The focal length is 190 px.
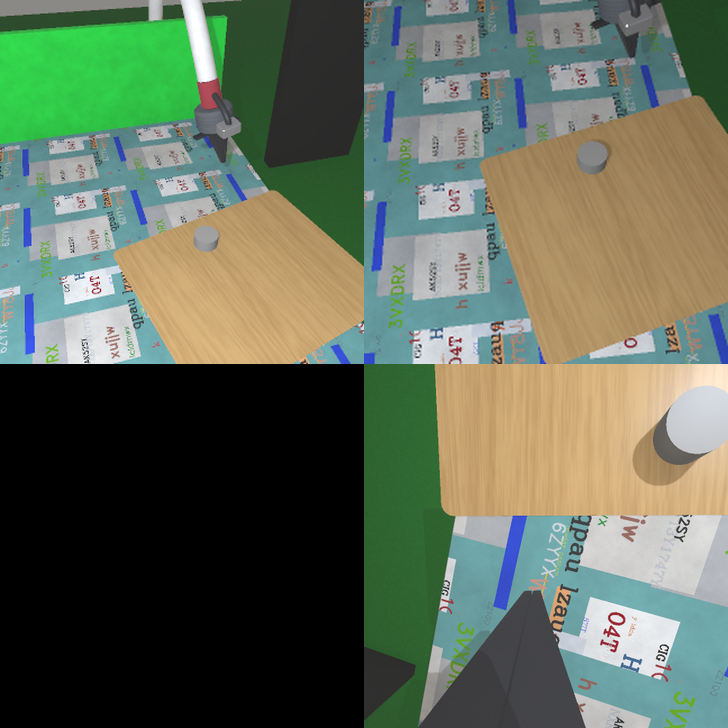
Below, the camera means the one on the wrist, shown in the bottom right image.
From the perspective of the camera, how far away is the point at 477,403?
0.199m

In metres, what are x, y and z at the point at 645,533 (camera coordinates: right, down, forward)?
(0.099, -0.013, 0.185)

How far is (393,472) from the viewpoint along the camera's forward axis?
117.9cm

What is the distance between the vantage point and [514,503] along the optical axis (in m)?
0.202

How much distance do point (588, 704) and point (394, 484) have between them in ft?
4.912

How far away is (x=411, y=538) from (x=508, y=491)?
1279 millimetres

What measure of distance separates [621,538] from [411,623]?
1.521m

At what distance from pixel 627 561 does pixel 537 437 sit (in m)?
0.157

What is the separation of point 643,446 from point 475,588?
0.756 ft

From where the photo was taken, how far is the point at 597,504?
0.189 metres

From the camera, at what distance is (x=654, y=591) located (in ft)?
0.620

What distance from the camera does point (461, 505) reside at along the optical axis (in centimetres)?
21.2

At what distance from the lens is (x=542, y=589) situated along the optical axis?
207 millimetres

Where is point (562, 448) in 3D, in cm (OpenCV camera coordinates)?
(1.7, -10.0, 18.9)

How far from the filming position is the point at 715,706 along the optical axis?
190mm

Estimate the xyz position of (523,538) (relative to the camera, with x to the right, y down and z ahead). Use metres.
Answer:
(-0.024, -0.008, 0.205)

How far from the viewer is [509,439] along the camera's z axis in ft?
0.646
